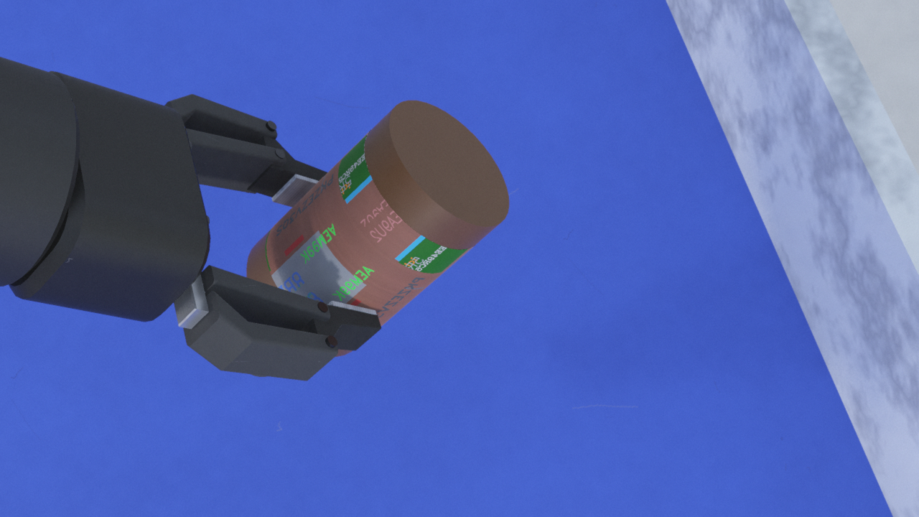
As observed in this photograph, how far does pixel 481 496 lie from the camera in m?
0.653

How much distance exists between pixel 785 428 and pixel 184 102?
0.335 meters

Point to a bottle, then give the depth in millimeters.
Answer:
[387,215], 501 millimeters

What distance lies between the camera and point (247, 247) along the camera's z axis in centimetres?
71.5

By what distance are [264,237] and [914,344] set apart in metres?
0.278

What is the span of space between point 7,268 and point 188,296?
64 millimetres

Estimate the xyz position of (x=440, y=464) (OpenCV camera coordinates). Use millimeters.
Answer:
(-9, 100, 660)

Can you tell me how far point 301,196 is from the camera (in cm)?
55.8

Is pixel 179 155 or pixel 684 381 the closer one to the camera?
pixel 179 155

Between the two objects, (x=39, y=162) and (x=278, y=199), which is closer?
(x=39, y=162)

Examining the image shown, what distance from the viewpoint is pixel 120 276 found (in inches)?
17.69

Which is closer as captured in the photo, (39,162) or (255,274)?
(39,162)

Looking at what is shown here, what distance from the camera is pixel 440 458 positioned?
66.2cm

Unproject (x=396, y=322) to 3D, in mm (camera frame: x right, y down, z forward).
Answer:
(-32, 32, 695)

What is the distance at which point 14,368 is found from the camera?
68.3 centimetres

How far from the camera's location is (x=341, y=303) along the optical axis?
519 millimetres

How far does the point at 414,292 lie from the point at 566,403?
0.556ft

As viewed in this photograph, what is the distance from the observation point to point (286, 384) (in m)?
0.679
